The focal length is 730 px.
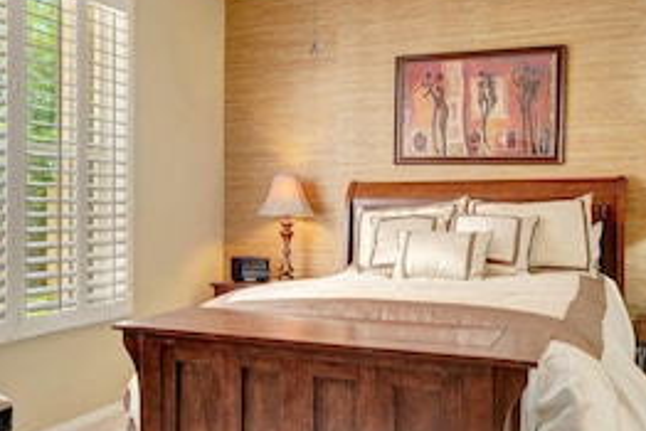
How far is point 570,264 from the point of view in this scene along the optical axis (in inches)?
167

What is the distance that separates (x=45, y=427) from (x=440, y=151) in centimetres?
298

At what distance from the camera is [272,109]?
5.40 m

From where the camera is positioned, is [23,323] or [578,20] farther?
[578,20]

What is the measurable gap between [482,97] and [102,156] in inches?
95.9

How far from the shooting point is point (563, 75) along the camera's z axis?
15.3ft

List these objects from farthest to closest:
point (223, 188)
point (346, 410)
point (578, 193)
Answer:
1. point (223, 188)
2. point (578, 193)
3. point (346, 410)

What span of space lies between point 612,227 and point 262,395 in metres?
3.04

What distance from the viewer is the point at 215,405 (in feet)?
7.14

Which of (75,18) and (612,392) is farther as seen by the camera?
(75,18)

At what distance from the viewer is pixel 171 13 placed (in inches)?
188

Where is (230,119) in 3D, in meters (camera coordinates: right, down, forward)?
(-0.72, -0.73, 5.50)

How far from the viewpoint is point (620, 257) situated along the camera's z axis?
447cm

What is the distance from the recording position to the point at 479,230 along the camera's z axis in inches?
166

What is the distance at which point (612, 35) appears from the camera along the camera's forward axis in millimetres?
4600

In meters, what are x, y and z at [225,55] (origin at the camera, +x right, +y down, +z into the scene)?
(-0.76, -1.23, 5.51)

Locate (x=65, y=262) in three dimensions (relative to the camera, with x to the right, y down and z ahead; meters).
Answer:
(-1.39, 0.25, 3.77)

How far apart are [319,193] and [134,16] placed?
1.80m

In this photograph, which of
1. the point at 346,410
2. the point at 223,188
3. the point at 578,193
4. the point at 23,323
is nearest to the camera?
the point at 346,410

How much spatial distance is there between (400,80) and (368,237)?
1.22 m

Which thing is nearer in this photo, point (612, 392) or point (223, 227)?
point (612, 392)

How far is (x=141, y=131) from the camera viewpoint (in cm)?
447

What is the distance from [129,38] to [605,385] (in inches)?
127
